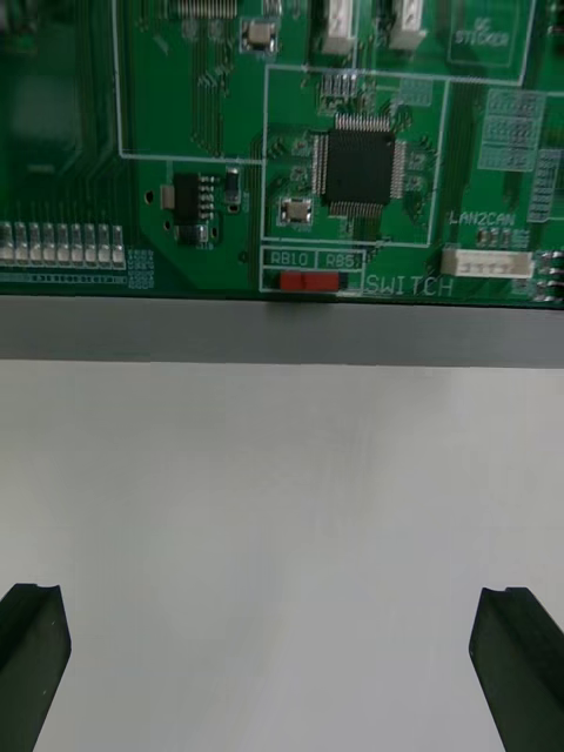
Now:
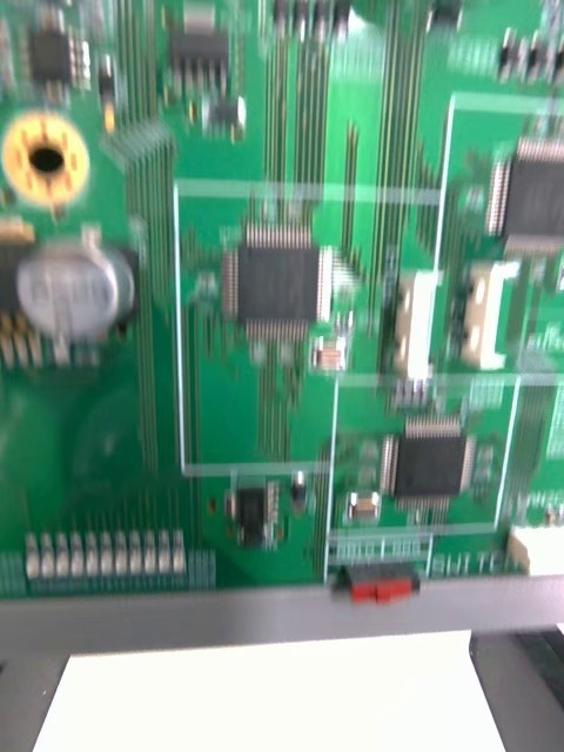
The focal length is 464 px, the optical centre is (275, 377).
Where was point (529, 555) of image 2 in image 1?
[457, 264]
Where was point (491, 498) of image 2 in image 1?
[423, 213]
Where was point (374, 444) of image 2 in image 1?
[305, 141]
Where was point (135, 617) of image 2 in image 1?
[79, 319]
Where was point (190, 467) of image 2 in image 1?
[128, 154]
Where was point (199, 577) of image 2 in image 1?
[138, 277]
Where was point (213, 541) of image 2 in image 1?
[151, 238]
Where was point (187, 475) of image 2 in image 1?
[124, 164]
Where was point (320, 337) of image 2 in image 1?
[249, 16]
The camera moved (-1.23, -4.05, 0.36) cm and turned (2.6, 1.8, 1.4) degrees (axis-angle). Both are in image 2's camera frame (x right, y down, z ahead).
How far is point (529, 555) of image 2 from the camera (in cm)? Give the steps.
Match in image 1: (457, 264)
Lens distortion: small
With the camera's turn undone = (457, 264) rotated by (-2.6, -1.8, -1.4) degrees = (436, 283)
Disparity in y = 283 - 555 = -272 px
Pixels from centre = 283 - 377 = -94 px
Depth = (focal length * move down - pixels from centre * move ahead) / disparity = (464 * (-4.05) - (-94) * 0.36) / (-272) = (-1879.2 - (-33.84)) / (-272) = -1845.36 / (-272) = 6.8 cm
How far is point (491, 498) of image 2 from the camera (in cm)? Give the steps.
Match in image 1: (423, 213)
Lens distortion: small
With the camera's turn undone = (423, 213) rotated by (-2.6, -1.8, -1.4) degrees = (401, 234)
Disparity in y = 234 - 498 = -264 px
Pixels from centre = 234 - 377 = -143 px
Depth = (focal length * move down - pixels from centre * move ahead) / disparity = (464 * (-4.05) - (-143) * 0.36) / (-264) = (-1879.2 - (-51.48)) / (-264) = -1827.72 / (-264) = 6.9 cm
